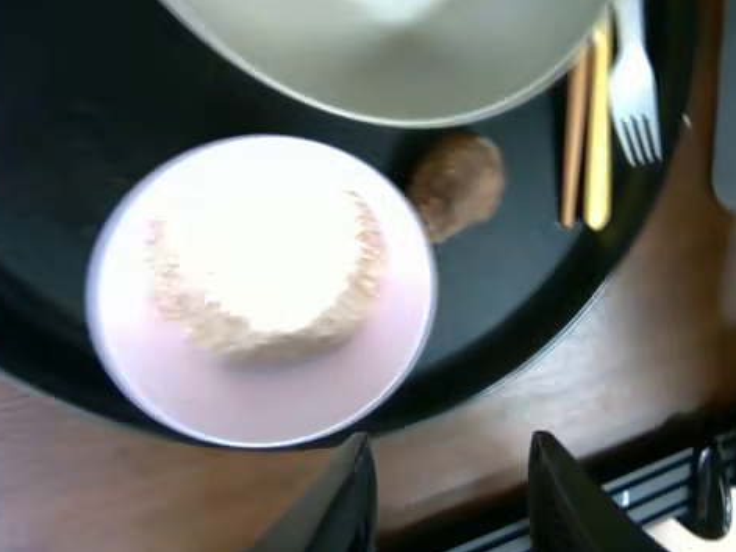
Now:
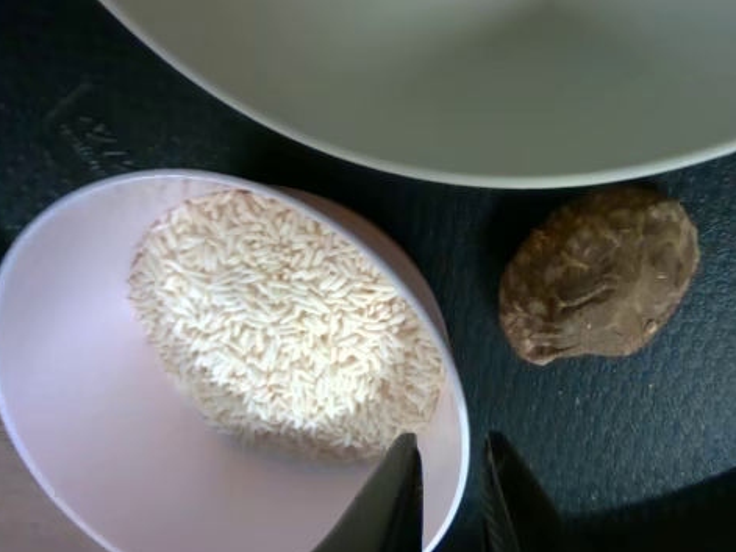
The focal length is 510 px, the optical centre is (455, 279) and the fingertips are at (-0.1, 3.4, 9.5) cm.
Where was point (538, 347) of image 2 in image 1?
[439, 224]
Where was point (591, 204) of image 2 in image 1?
[446, 141]
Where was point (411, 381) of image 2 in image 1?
[369, 271]
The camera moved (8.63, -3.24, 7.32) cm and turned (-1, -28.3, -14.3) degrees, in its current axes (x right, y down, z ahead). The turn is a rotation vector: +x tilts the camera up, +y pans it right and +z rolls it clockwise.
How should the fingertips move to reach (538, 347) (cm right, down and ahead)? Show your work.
In image 1: (439, 224)
Lens distortion: small
With the camera's turn undone = (439, 224) rotated by (1, 28.3, 14.3) degrees = (725, 240)
Disparity in x = 725 - 538 = 187 px
Pixels from centre = 725 - 455 = 270 px
Depth = (focal length * move right - pixels from centre * move ahead) / disparity = (510 * 8.63 - 270 * 7.32) / 187 = (4401.3 - 1976.4) / 187 = 2424.9 / 187 = 13.0 cm
Right of the camera = (x - centre x) * depth / focal length = (538 - 455) * 13.0 / 510 = 2.1 cm
Down from the camera = (y - centre y) * depth / focal length = (347 - 279) * 13.0 / 510 = 1.7 cm
Offset = (right, down, depth) - fingertips = (2.1, 1.7, 13.0) - (-0.1, 3.4, 9.5) = (2.2, -1.7, 3.5) cm
Between the fingers? no
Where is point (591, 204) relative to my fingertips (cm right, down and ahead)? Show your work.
In image 1: (446, 141)
Lens distortion: small
With the camera's turn undone = (446, 141) rotated by (1, 28.3, 14.3) degrees = (760, 148)
Disparity in x = 760 - 591 = 169 px
Pixels from centre = 760 - 455 = 305 px
Depth = (focal length * move right - pixels from centre * move ahead) / disparity = (510 * 8.63 - 305 * 7.32) / 169 = (4401.3 - 2232.6) / 169 = 2168.7 / 169 = 12.8 cm
Right of the camera = (x - centre x) * depth / focal length = (591 - 455) * 12.8 / 510 = 3.4 cm
Down from the camera = (y - centre y) * depth / focal length = (204 - 279) * 12.8 / 510 = -1.9 cm
Offset = (right, down, depth) - fingertips = (3.4, -1.9, 12.8) - (-0.1, 3.4, 9.5) = (3.5, -5.3, 3.3) cm
Between the fingers? no
